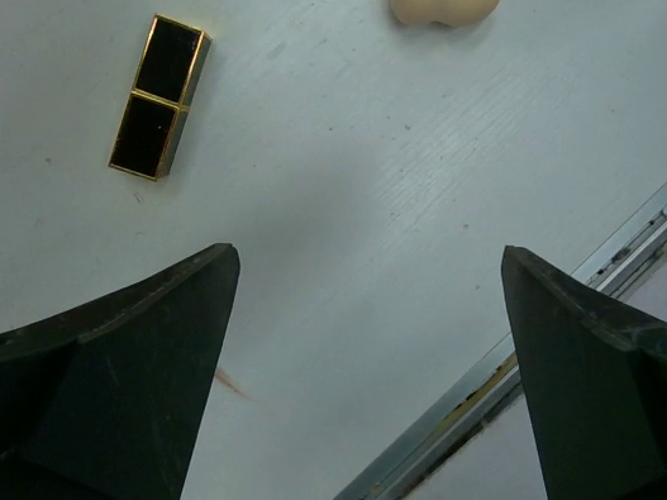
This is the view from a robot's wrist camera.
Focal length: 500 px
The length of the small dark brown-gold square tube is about 7.2 cm.
